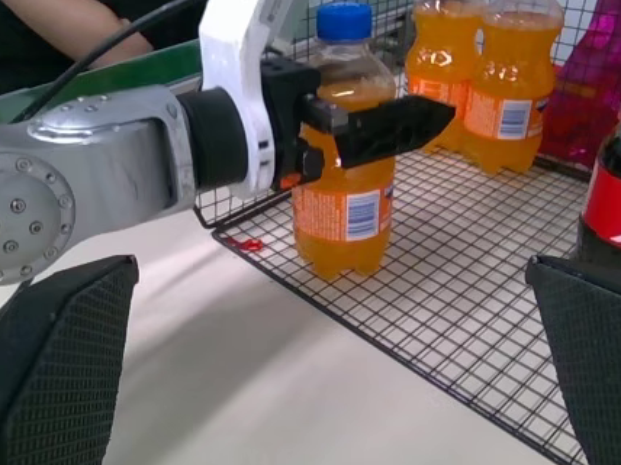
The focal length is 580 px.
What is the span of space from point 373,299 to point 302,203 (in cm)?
7.4

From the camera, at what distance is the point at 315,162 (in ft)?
0.96

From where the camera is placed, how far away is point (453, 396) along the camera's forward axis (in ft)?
0.96

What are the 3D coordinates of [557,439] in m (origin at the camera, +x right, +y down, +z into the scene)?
(0.116, 0.097, 0.270)

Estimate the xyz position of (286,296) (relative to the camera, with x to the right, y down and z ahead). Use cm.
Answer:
(-1.5, 4.0, 35.7)

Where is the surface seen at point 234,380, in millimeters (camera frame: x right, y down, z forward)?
(-40, 78, 299)

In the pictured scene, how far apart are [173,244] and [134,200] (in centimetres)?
16.6

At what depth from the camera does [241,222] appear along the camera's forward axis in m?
0.42

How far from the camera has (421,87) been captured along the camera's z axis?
0.48m

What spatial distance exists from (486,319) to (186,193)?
0.629 feet

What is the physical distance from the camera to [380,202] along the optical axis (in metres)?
0.34

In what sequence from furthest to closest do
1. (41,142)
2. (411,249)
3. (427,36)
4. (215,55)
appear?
(427,36) → (411,249) → (215,55) → (41,142)

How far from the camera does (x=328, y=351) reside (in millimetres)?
317

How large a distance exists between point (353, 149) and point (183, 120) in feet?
0.27

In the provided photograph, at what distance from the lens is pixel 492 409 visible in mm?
285

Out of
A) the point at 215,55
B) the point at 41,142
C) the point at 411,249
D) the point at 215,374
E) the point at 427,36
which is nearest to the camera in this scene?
the point at 41,142

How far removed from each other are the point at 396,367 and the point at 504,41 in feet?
0.84

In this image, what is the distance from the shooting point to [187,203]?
0.26 m

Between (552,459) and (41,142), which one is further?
(552,459)

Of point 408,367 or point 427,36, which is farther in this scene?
point 427,36

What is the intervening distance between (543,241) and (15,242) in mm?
332

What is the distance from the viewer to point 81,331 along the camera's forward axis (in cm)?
7.5

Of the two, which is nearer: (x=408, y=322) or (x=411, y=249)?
(x=408, y=322)
